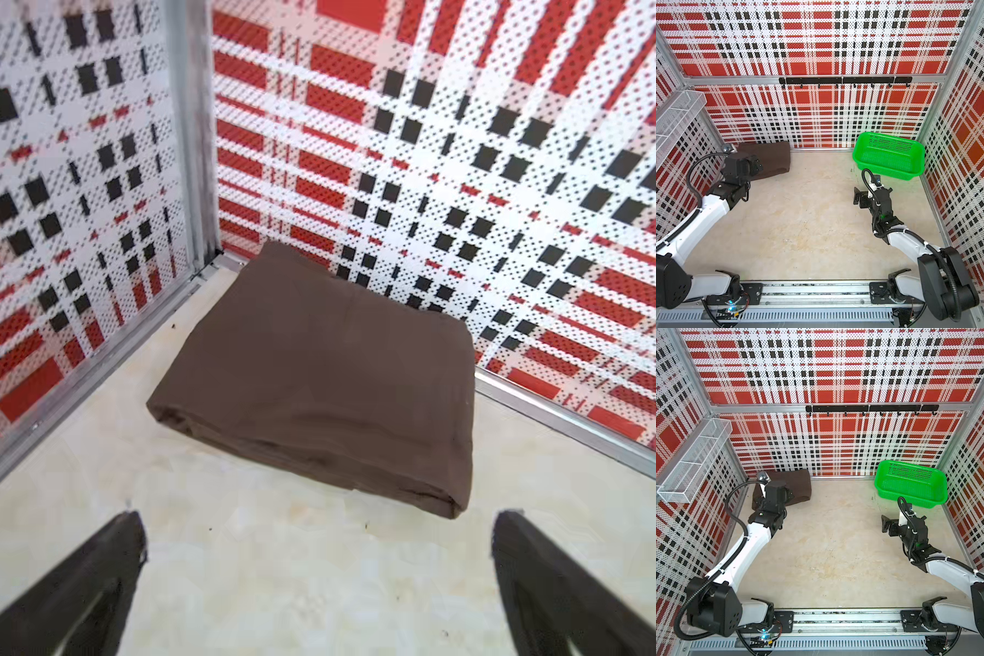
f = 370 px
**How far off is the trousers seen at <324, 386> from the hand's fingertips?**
I'd put it at 305 mm.

